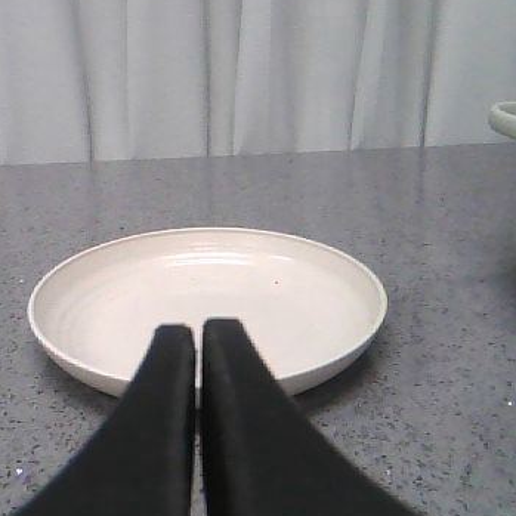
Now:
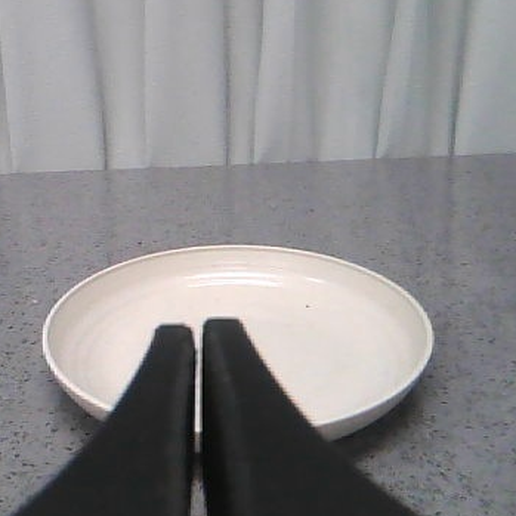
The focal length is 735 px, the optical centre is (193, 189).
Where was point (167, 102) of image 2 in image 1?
[150, 97]
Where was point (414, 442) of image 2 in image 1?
[367, 398]
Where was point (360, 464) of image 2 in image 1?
[316, 417]
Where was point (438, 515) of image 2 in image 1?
[383, 458]
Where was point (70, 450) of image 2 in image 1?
[53, 408]
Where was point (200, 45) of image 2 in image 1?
[180, 41]
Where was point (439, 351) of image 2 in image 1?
[395, 320]
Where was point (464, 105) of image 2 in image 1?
[434, 99]
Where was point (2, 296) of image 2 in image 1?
out of view
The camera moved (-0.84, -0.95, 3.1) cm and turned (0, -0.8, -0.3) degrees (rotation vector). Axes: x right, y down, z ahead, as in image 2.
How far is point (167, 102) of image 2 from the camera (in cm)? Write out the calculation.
Match in image 1: (150, 97)
Lens distortion: small
Corrected for the turn = (150, 97) rotated by (0, 0.8, 0.3) degrees = (161, 97)
Shift in x = 161 - 167 = -6 px, too small to triangulate
Estimated depth: about 76.1 cm
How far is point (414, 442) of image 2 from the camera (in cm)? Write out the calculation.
Match in image 1: (367, 398)
Lens distortion: small
Corrected for the turn = (367, 398) rotated by (0, 0.8, 0.3) degrees = (377, 400)
Shift in y = 400 - 442 = -42 px
Pixels from centre = 400 - 189 = 211 px
Depth = (focal length * move down - pixels from centre * move ahead) / shift = (735 * (-0.95) - 211 * 3.1) / (-42) = (-698.25 - 654.1) / (-42) = -1352.35 / (-42) = 32.2 cm
